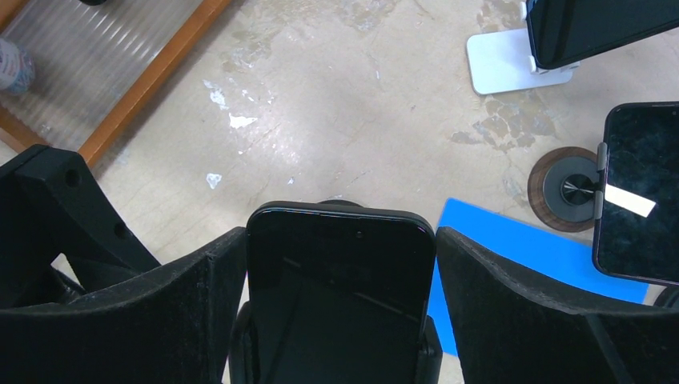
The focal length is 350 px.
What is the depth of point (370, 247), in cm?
12.4
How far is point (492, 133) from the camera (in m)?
0.382
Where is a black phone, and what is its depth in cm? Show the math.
Location: (635, 248)
Edge pixels: (636, 103), (636, 279)
Size in the image = 279 - 103 = 176 px
Real size: about 14.9 cm
Distance from the camera = focal length * real size / size in the image = 350 * 14.9 / 176 = 29.6 cm
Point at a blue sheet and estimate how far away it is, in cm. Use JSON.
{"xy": [520, 242], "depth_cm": 37.7}
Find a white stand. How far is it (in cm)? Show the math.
Location: (505, 71)
Edge pixels: (519, 29), (527, 88)
Size in the image = sqrt((527 - 519)^2 + (88 - 29)^2) = 60 px
Real size: about 6.6 cm
Distance from the camera = focal length * real size / size in the image = 350 * 6.6 / 60 = 38.5 cm
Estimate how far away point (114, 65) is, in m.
0.376
